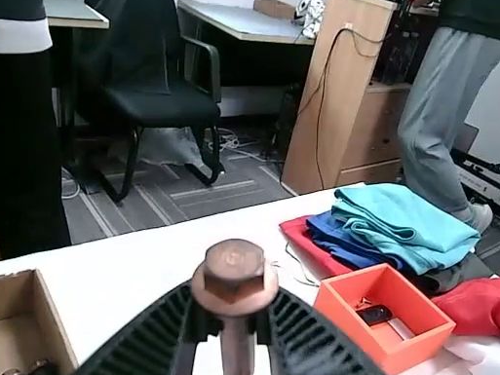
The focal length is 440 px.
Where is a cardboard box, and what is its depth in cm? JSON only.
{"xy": [272, 7], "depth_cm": 211.4}
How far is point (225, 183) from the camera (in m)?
1.95
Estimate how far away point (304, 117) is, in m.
1.90
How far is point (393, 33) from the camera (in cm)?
166.5
